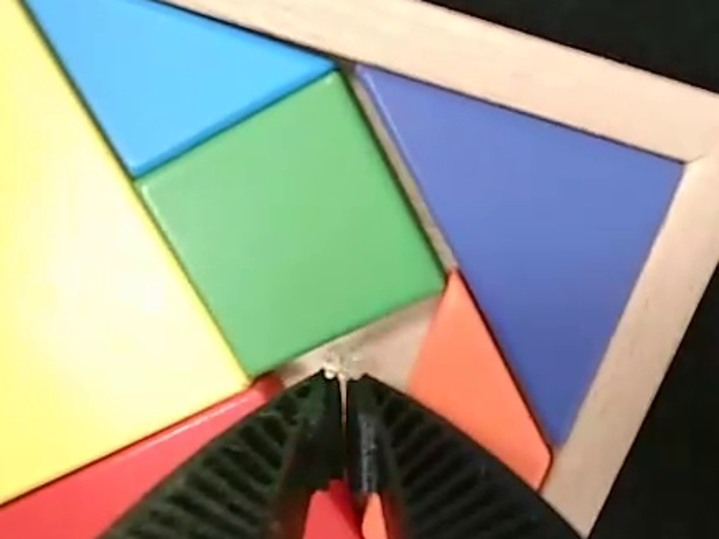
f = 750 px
- please estimate depth for pixel (320, 462)
(in m)
= 0.118
- Estimate how far from the lens pixel (662, 454) is. (in m)
= 0.129
- From where the camera sits, does pixel (686, 81) lie nearer than pixel (17, 454)? (Y/N)
= Y
